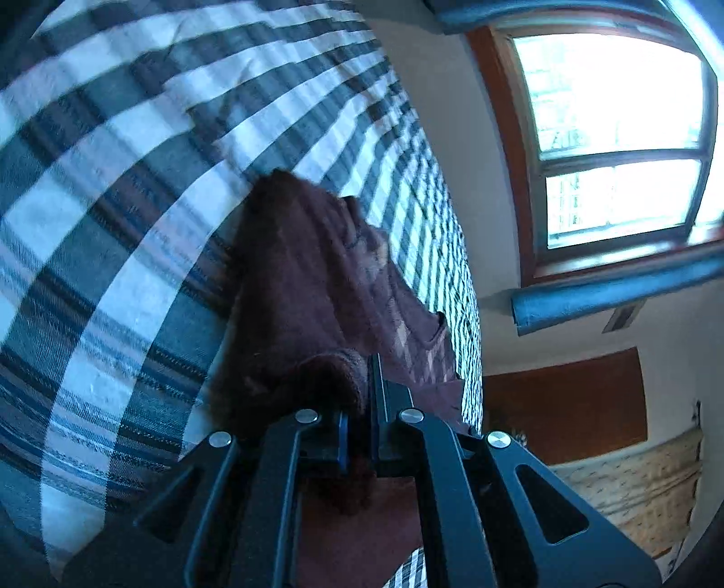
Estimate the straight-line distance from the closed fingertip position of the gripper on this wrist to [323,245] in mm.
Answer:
63

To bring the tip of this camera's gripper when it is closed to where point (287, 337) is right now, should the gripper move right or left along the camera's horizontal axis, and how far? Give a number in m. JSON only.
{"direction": "left", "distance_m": 0.028}

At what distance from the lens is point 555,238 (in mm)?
1073

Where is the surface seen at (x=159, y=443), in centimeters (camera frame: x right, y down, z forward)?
(-6.6, 4.9, 6.3)

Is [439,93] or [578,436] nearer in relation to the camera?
[439,93]

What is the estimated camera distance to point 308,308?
0.12m

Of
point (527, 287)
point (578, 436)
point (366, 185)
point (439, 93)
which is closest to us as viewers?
point (366, 185)

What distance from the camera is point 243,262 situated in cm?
11.3

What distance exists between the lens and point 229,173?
11.1cm

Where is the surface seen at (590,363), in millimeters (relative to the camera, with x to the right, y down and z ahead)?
(1989, 616, 1753)

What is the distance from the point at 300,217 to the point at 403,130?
1.063 ft

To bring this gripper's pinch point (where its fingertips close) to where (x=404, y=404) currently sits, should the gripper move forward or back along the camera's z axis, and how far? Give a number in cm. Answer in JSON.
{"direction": "back", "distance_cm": 3.9}

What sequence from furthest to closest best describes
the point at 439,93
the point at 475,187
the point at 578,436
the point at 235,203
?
1. the point at 578,436
2. the point at 475,187
3. the point at 439,93
4. the point at 235,203

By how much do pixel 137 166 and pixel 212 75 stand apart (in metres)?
0.07

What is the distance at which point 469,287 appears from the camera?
2.470 ft

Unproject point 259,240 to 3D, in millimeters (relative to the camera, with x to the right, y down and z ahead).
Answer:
(-44, -22, 113)

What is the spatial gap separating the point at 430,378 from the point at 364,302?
199 millimetres

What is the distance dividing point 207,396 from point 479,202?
3.044ft

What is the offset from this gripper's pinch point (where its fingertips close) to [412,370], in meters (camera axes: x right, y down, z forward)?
(0.050, 0.041, 0.133)

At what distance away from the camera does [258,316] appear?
4.05 inches

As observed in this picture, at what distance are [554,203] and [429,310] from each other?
986 millimetres

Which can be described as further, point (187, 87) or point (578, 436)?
point (578, 436)

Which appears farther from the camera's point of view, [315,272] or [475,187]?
[475,187]

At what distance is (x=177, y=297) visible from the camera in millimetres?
82

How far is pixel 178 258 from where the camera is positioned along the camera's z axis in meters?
0.09

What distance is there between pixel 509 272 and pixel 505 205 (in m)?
0.40

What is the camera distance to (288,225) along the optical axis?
120 millimetres
